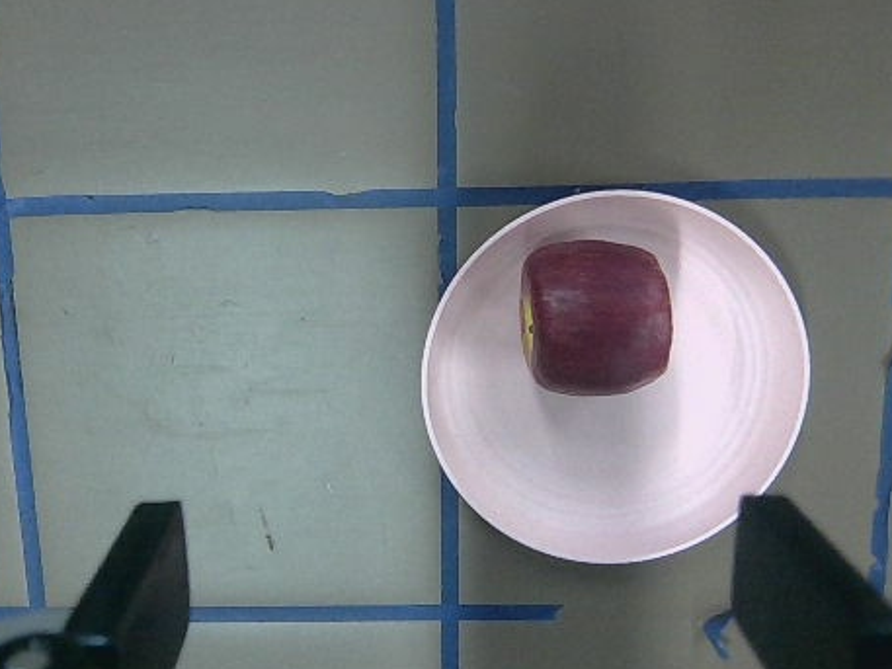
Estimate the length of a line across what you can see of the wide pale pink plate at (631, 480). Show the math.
True size: about 19.8 cm
Edges: (478, 512), (750, 240)
Size in pixels = sqrt((750 - 478)^2 + (512 - 240)^2) = 385 px
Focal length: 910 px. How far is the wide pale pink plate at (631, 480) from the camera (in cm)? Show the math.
Depth = focal length * true size / size in pixels = 910 * 19.8 / 385 = 46.8 cm
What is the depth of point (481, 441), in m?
0.50
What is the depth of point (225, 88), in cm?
47.2
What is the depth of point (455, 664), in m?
0.53
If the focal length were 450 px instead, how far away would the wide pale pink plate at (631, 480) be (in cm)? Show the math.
Depth = focal length * true size / size in pixels = 450 * 19.8 / 385 = 23.1 cm
